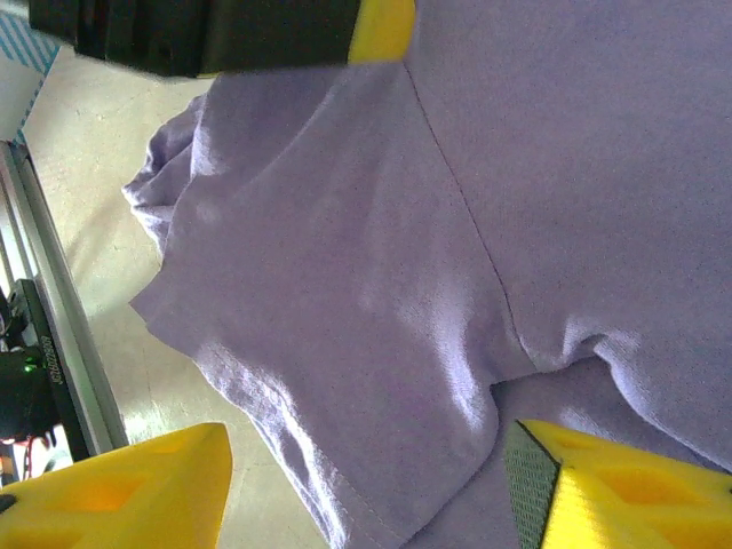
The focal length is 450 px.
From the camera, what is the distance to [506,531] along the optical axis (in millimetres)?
141

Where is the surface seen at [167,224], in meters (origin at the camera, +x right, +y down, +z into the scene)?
(-0.114, -0.030, 0.264)

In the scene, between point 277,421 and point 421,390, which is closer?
point 421,390

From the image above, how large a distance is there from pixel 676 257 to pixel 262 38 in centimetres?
12.5

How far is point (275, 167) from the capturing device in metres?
0.224

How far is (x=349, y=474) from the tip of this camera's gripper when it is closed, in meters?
0.091

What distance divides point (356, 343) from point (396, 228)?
49 millimetres

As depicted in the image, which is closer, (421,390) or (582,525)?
(582,525)

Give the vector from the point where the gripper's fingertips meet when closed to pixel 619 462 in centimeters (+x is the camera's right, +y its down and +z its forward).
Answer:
(4.0, -0.5, -2.1)

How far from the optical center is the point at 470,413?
15.2 centimetres

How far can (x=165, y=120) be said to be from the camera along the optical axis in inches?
11.55

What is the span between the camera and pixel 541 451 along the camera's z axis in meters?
0.076

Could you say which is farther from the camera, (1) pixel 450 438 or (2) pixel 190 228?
(2) pixel 190 228

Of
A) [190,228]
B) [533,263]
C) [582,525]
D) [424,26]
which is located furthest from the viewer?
[190,228]

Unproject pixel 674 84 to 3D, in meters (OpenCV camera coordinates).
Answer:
(0.093, -0.057, 0.131)

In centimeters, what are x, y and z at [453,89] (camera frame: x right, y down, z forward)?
(3.6, -7.2, 17.3)

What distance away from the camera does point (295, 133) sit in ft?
0.713

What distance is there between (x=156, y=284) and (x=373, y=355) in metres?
0.150

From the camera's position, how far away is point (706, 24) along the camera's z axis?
0.129m

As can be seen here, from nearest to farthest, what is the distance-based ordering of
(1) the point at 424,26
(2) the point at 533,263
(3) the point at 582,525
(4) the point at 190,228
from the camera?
(3) the point at 582,525 < (2) the point at 533,263 < (1) the point at 424,26 < (4) the point at 190,228

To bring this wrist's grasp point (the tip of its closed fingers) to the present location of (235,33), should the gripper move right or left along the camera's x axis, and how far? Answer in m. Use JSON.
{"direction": "left", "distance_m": 0.031}

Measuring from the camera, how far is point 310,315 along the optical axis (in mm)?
197

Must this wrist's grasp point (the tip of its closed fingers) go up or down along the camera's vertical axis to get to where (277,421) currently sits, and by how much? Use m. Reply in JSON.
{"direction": "down", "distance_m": 0.028}

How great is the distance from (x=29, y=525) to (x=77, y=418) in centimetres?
29.6

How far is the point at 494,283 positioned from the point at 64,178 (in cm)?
37.6

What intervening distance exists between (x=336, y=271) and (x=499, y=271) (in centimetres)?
7.0

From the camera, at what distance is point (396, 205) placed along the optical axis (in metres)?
0.181
